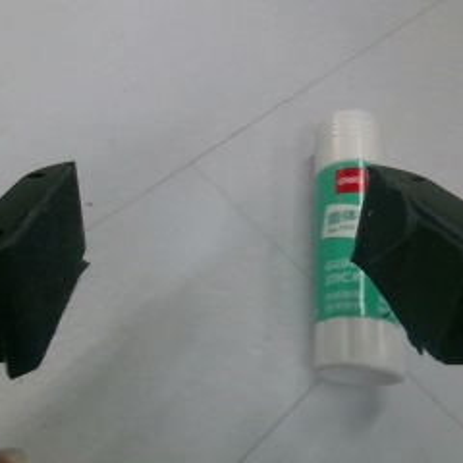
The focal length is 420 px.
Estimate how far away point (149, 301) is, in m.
0.14
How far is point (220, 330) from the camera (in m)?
0.14
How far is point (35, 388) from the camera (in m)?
0.13
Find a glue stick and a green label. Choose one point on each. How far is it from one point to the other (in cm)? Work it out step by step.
Glue stick: pixel (359, 332), depth ≈ 11.8 cm
Green label: pixel (350, 298), depth ≈ 12.3 cm
Gap in the image plane ≈ 0.9 cm
Depth gap = 12.3 - 11.8 = 0.5 cm
Distance = √(gap in the image plane² + depth gap²) = √(0.9² + 0.5²) = 1.0 cm
